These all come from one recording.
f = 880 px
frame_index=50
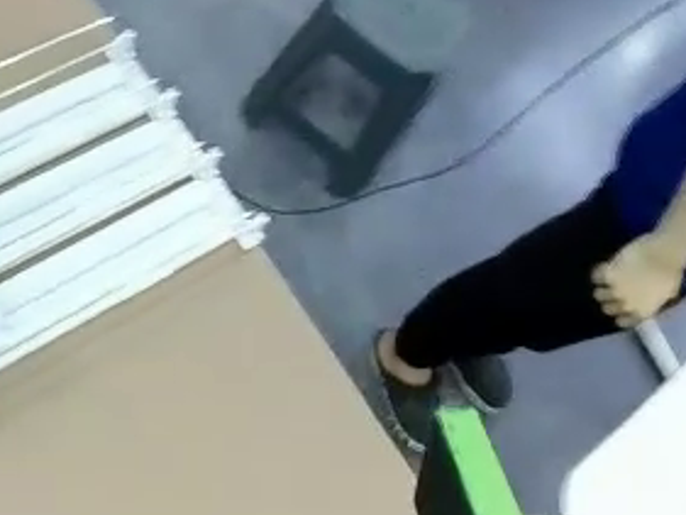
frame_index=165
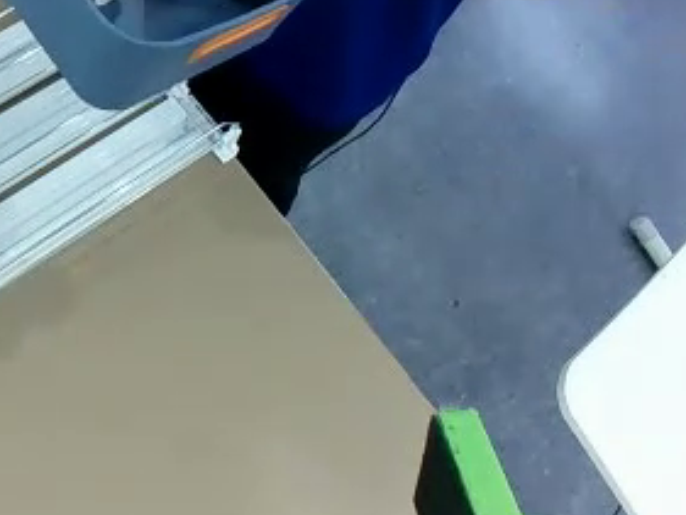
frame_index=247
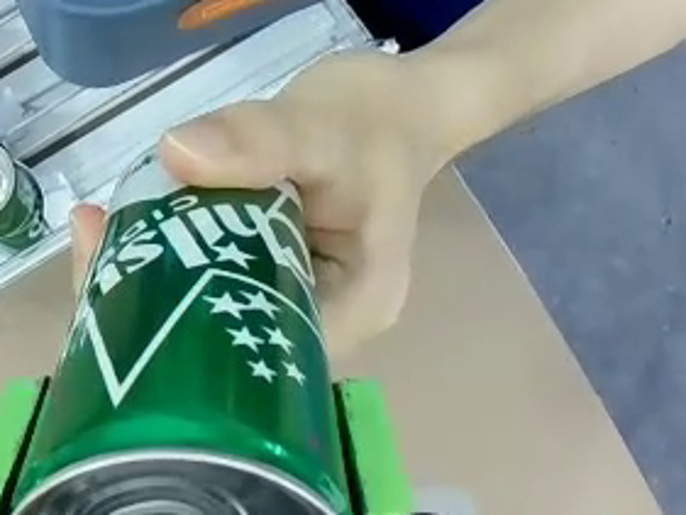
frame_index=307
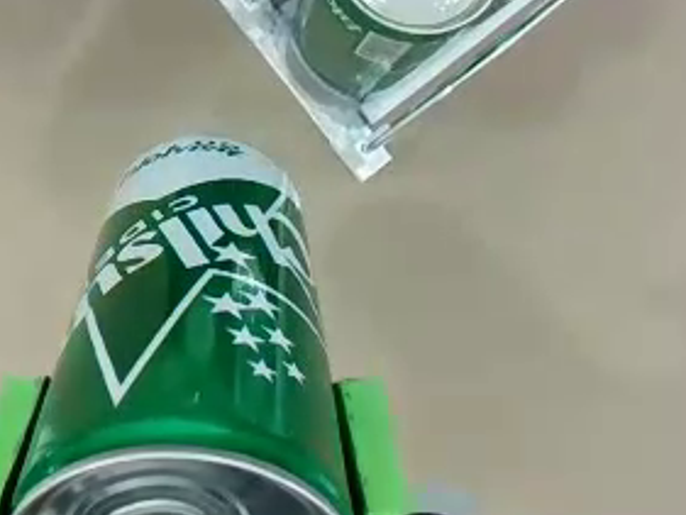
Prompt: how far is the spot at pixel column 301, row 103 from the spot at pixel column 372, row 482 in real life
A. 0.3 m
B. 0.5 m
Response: A.

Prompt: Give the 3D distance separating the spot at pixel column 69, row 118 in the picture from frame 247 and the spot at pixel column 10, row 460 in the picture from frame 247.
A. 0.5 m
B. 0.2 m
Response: A.

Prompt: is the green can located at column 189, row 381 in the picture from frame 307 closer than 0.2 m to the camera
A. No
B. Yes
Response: B.

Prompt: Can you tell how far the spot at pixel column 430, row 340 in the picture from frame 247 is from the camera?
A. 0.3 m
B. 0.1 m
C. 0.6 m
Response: C.

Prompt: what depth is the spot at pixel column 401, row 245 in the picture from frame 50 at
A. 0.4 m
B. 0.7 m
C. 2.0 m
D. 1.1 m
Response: C.

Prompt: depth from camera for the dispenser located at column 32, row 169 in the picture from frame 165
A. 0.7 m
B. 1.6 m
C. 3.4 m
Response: A.

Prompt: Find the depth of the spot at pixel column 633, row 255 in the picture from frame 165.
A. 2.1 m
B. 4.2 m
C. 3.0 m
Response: A.

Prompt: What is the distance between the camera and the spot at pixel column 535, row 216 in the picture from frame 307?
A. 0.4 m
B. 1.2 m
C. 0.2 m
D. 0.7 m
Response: A.

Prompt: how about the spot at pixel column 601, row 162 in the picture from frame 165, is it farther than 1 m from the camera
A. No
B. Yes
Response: B.

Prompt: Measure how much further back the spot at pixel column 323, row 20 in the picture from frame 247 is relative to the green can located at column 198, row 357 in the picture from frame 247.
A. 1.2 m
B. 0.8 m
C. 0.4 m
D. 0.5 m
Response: D.

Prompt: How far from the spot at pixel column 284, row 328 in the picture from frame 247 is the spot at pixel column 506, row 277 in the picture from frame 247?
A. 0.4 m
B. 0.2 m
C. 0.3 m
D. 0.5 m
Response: D.

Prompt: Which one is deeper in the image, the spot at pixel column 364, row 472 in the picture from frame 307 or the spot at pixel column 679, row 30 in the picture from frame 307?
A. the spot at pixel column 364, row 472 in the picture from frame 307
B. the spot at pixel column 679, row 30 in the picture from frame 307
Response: B.

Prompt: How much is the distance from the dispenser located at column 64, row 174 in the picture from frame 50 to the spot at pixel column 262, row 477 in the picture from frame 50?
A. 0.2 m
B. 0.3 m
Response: B.

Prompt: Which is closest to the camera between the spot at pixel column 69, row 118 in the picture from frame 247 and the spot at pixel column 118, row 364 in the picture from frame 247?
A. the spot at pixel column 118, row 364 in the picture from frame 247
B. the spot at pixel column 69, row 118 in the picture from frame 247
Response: A.

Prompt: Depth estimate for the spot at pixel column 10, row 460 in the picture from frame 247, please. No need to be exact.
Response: 0.1 m

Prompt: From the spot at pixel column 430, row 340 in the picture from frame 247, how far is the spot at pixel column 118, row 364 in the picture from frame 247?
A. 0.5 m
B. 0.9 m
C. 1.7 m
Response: A.

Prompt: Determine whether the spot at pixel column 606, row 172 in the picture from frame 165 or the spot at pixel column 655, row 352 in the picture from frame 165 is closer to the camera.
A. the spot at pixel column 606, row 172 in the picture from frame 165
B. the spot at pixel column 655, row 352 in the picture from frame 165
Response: B.

